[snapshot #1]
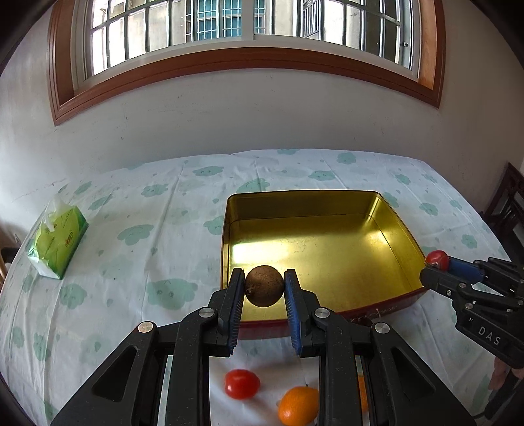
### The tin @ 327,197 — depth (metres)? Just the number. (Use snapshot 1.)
0.287

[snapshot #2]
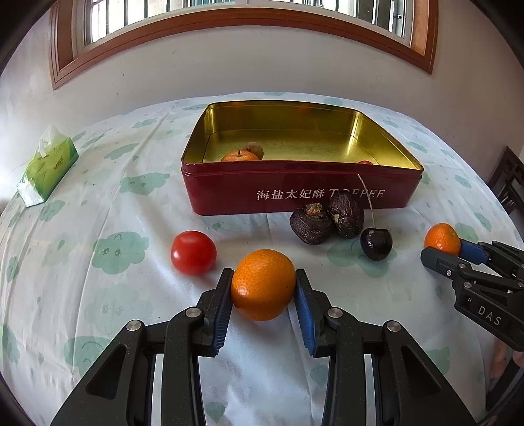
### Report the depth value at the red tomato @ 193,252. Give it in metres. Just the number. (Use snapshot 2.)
0.120

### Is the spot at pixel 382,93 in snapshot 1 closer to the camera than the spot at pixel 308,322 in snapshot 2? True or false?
false

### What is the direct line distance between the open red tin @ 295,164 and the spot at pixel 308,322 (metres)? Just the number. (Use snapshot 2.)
0.106

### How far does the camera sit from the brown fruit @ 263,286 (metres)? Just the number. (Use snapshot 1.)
0.109

